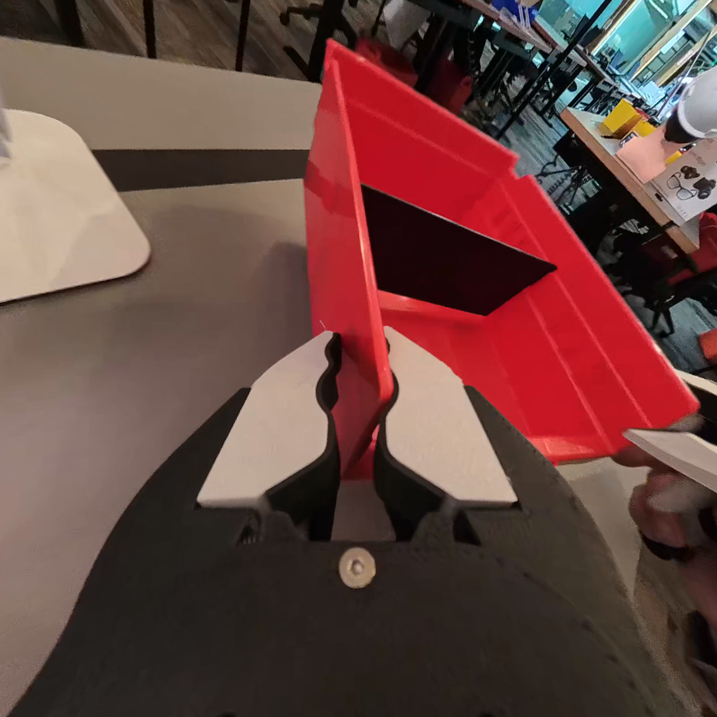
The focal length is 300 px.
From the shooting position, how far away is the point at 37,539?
0.486 ft

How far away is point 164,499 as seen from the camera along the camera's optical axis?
0.205ft

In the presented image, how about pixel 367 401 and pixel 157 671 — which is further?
pixel 367 401

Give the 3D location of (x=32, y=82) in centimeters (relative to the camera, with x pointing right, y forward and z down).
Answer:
(-27.8, 25.6, -23.5)

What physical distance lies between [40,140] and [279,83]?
12.78 inches

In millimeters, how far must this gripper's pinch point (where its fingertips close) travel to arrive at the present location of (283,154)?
334

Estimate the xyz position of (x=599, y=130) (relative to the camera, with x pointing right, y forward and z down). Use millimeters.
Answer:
(1072, 1338, -1013)

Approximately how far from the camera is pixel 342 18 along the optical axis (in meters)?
2.26

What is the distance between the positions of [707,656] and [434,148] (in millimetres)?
441

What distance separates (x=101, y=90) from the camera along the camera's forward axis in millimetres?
285

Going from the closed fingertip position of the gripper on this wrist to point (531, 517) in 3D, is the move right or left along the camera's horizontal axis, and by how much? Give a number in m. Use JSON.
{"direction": "right", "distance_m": 0.034}

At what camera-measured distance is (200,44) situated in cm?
163.8

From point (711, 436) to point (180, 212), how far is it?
1.450 feet

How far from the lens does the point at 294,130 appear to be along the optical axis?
0.39 m

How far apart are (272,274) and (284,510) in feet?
0.81

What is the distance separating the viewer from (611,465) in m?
0.38

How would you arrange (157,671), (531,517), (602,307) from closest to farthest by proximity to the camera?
(157,671)
(531,517)
(602,307)

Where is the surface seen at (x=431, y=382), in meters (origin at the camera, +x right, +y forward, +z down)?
(0.023, 0.094, 0.008)

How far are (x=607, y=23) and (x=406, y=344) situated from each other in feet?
25.10

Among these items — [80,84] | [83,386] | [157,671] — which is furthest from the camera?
[80,84]

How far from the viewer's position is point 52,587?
0.14 m

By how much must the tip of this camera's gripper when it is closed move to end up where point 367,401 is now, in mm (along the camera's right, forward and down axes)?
(3, -35, 26)

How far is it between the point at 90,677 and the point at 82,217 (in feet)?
0.94

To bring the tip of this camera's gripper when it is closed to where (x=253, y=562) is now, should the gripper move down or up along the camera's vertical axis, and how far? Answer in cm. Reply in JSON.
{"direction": "down", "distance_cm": 4.4}

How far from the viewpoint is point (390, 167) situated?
28.3 cm

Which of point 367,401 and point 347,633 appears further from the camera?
point 367,401
